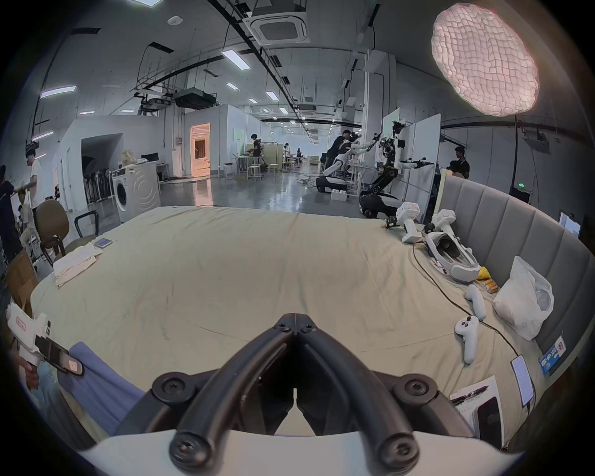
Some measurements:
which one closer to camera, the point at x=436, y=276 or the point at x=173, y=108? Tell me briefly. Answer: The point at x=436, y=276, it seems.
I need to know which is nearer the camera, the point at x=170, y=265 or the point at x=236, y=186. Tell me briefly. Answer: The point at x=170, y=265, it seems.
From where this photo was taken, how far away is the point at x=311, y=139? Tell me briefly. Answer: Depth: 6.1 m.
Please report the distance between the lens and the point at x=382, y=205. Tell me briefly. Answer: 2.3 m or so.
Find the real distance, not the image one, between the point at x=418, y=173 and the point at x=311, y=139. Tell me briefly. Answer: I get 4.8 m.
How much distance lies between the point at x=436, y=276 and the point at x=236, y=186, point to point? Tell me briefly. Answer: Roughly 4.8 m in a straight line.
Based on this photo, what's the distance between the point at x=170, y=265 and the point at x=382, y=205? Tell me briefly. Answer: ~2.5 m
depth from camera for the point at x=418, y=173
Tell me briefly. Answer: Roughly 2.4 m.
